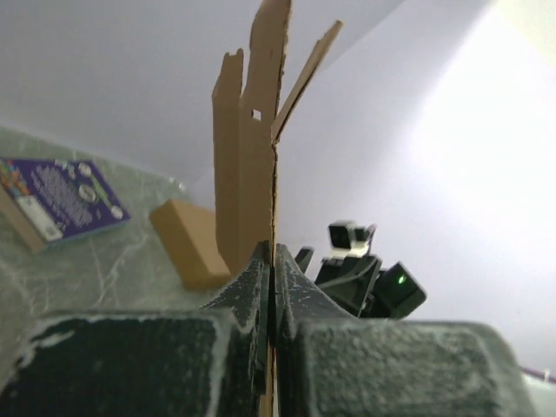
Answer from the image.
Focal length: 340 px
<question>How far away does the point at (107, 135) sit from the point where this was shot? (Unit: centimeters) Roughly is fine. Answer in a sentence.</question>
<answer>The estimated depth of the point at (107, 135) from the camera is 68 centimeters.</answer>
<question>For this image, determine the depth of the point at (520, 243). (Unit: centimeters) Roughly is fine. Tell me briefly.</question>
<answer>The point at (520, 243) sits 72 centimeters from the camera.</answer>
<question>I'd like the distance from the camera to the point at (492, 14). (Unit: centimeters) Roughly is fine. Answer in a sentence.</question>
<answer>In camera coordinates, the point at (492, 14) has a depth of 78 centimeters.</answer>
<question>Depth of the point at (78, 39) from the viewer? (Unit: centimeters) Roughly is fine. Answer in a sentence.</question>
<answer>Along the camera's viewing axis, the point at (78, 39) is 50 centimeters out.</answer>
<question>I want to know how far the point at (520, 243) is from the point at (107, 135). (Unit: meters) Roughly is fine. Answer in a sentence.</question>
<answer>In the real scene, the point at (520, 243) and the point at (107, 135) are separated by 0.89 meters, point to point.</answer>
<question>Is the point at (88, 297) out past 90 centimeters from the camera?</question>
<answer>No.</answer>
